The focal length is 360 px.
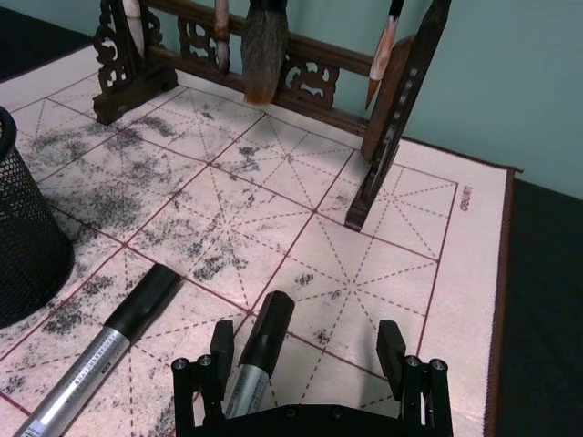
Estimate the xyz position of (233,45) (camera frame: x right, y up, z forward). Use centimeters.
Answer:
(-4.9, 14.6, 29.8)

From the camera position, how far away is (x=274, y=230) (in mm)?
265

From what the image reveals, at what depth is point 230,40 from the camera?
293 mm

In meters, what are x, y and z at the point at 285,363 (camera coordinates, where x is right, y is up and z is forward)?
(-0.004, -0.081, 0.200)

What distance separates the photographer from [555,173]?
0.34 meters

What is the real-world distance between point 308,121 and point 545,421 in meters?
0.30

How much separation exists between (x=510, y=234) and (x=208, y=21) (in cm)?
29.0

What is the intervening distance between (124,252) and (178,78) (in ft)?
0.79

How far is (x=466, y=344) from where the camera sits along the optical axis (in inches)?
8.49

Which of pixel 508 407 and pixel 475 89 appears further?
pixel 475 89

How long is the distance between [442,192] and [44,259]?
0.30 meters

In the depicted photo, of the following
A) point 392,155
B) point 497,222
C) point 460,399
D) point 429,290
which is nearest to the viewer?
point 460,399

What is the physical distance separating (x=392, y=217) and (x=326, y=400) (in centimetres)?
15.1

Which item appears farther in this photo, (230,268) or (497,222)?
(497,222)

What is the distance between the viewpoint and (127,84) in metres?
0.33

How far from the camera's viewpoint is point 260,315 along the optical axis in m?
0.20

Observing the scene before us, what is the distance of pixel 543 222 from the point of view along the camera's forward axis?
295 mm

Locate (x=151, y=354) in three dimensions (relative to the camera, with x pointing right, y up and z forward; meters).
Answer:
(-0.078, -0.075, 0.198)

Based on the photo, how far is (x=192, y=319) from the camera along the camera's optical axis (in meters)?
0.21

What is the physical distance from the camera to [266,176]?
30.5 centimetres

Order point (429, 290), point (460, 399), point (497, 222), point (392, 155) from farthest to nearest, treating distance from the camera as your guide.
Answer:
point (497, 222) → point (392, 155) → point (429, 290) → point (460, 399)

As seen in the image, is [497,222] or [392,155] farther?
[497,222]

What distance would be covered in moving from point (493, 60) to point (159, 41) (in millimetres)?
308
